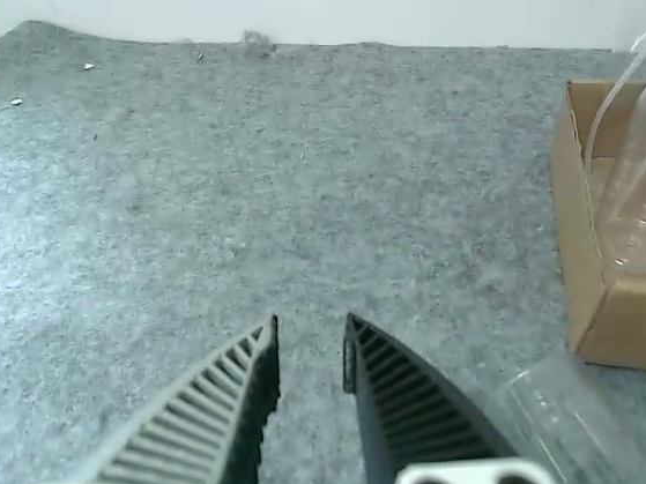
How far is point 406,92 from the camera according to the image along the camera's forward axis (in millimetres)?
427

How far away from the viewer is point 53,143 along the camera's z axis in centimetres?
43.5

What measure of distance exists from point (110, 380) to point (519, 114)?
1.068ft

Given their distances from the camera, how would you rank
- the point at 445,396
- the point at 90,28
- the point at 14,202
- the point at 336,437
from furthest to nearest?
1. the point at 90,28
2. the point at 14,202
3. the point at 336,437
4. the point at 445,396

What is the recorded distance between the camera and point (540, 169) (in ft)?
1.125

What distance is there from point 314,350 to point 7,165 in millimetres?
313

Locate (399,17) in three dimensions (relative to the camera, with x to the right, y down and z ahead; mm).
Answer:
(68, -199, 463)

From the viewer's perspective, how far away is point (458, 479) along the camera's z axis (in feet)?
0.241

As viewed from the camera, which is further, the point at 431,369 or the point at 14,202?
the point at 14,202

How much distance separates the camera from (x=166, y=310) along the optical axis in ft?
0.985

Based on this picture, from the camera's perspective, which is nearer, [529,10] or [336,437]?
[336,437]

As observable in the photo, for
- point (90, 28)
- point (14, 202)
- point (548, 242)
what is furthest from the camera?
point (90, 28)

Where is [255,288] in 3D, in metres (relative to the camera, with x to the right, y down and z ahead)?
(-0.039, 0.027, 0.301)

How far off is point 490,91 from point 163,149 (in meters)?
0.262

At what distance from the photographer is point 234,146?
401 mm

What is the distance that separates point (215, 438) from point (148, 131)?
15.13 inches

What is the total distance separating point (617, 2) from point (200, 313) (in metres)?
0.387

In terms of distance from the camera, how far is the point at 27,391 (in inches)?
10.87

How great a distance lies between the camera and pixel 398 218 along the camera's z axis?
326 millimetres

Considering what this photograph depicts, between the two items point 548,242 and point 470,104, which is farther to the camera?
point 470,104

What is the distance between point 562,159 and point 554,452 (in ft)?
0.574

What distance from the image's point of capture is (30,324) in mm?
306

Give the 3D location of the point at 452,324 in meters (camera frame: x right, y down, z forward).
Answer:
(0.067, 0.042, 0.268)
